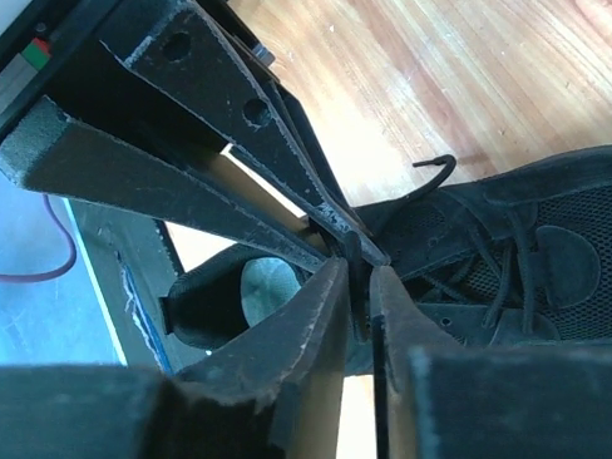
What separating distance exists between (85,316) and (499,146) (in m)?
0.481

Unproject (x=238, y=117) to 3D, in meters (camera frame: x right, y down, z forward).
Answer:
(-0.018, -0.032, 0.154)

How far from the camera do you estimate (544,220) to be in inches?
7.46

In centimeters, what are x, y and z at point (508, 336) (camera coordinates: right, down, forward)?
(7.7, 4.1, 19.6)

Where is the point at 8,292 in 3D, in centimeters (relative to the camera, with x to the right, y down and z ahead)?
(-37.6, 8.0, 74.7)

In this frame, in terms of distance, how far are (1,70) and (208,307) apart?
0.177 metres

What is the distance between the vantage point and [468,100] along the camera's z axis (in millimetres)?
281

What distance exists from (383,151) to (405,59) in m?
0.056

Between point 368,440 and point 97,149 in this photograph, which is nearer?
point 97,149

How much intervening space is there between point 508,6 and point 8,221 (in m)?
0.682

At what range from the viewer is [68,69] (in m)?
0.133

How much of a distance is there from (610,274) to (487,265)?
0.045 metres

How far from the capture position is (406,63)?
30.7cm

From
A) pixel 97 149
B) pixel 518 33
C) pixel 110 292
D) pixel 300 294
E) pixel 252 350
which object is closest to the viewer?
pixel 252 350

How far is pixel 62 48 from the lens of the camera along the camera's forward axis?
132mm

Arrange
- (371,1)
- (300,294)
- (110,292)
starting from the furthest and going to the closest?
(110,292) → (371,1) → (300,294)

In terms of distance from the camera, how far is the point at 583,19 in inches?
9.27

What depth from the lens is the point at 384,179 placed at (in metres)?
0.323

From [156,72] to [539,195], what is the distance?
0.460ft

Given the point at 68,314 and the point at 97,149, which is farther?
the point at 68,314

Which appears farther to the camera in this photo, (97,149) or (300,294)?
(97,149)

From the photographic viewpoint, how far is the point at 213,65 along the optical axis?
142 millimetres

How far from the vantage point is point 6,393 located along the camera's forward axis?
3.6 centimetres
